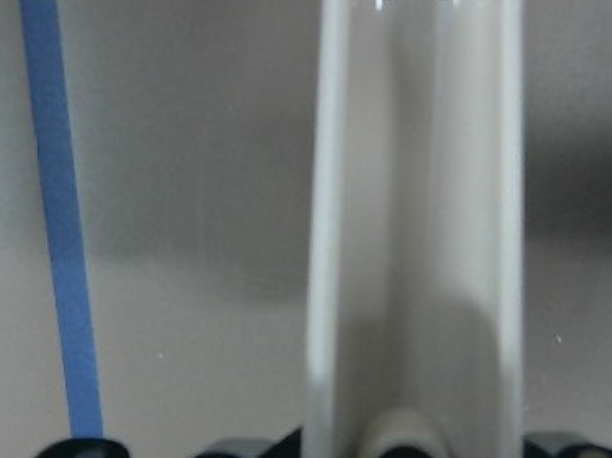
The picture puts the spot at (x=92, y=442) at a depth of 11 cm.
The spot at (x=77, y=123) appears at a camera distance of 21 cm.
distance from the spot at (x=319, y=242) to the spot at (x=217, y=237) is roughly 8 cm
